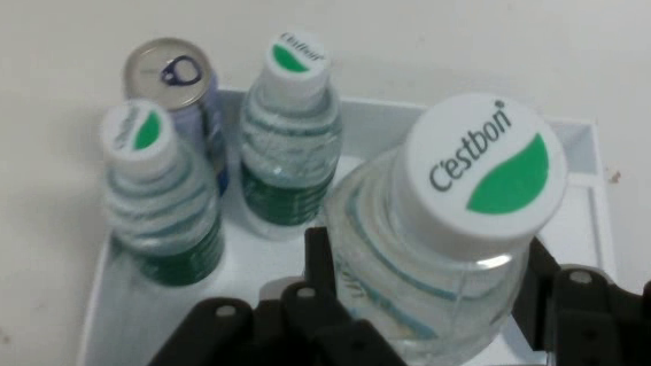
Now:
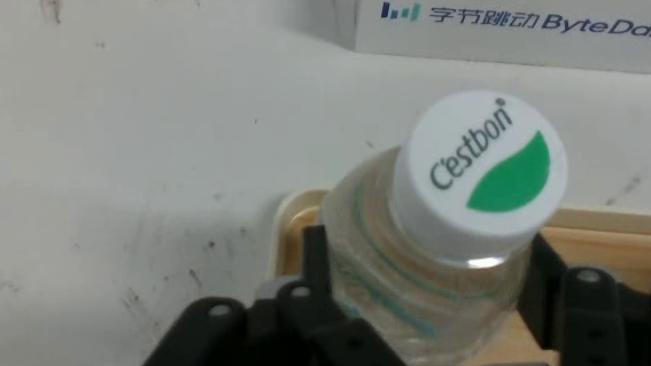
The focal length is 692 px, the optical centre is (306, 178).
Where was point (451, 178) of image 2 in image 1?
moved
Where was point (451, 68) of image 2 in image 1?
out of view
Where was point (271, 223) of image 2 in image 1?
out of view
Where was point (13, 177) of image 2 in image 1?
out of view
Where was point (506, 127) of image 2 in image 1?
moved
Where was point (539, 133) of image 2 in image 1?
moved
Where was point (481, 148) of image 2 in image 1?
moved
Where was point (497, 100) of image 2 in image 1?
moved
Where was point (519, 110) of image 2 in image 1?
moved
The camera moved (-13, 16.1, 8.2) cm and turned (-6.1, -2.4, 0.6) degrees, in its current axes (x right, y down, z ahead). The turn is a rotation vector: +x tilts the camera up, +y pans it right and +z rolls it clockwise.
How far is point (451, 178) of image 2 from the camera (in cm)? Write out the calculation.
In image 1: it moved, so can't triangulate
Depth ≈ 14.0 cm
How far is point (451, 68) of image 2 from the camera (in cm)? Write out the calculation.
In image 1: out of view, so can't triangulate
Depth ≈ 35.9 cm
